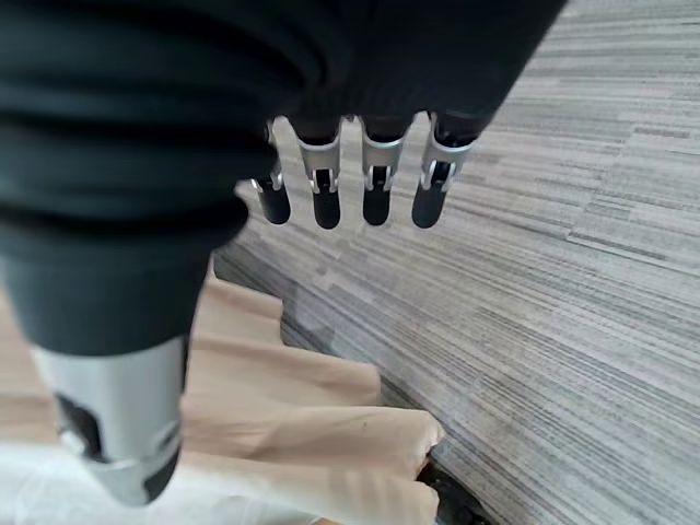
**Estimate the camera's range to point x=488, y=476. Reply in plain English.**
The estimated depth of point x=488, y=476 from the camera is 0.534 meters.

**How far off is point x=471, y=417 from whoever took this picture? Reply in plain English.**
The camera sees point x=471, y=417 at a depth of 0.574 meters.

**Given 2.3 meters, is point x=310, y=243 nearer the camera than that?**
yep

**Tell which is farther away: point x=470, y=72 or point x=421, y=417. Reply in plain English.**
Of point x=470, y=72 and point x=421, y=417, the one farther from the camera is point x=421, y=417.

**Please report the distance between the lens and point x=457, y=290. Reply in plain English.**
In this image, the depth of point x=457, y=290 is roughly 0.665 meters.

